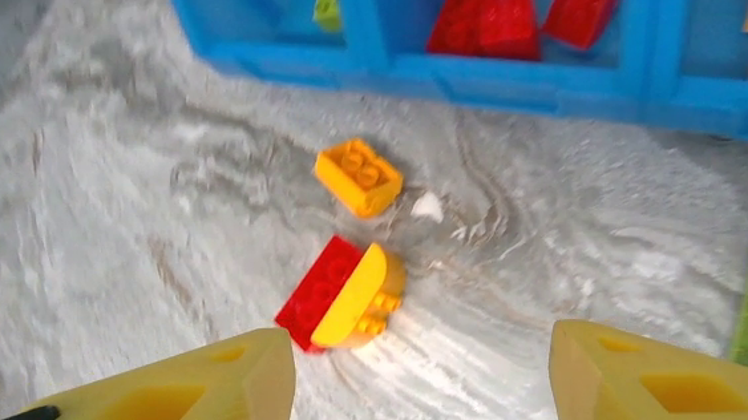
Prompt: Along the approach direction, how far must the gripper still advance to reach the yellow half-round? Answer in a sentence.
Response: That'd be 155 mm.

Prompt: Robot, is the orange brick under 300 mm from your finger tips? True or false?
Response: true

Prompt: The yellow half-round, relative to the gripper: left side or right side? Tell me briefly.
Response: Left!

